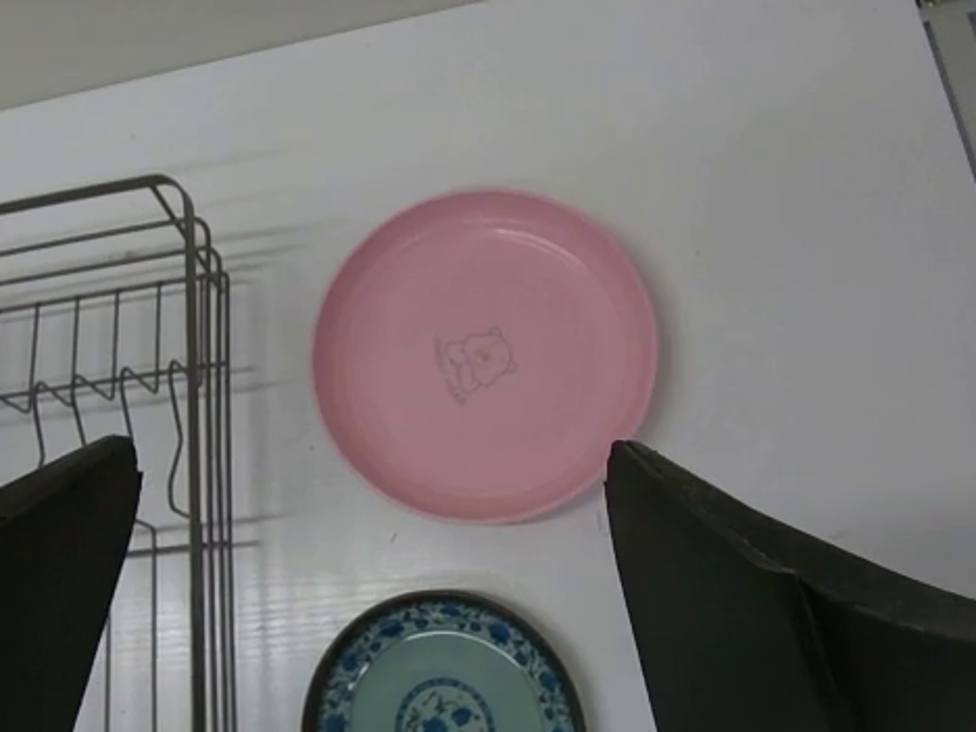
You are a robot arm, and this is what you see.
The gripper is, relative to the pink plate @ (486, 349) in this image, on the left.
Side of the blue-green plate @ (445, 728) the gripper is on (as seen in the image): left
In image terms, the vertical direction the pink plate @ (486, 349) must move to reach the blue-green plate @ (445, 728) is down.
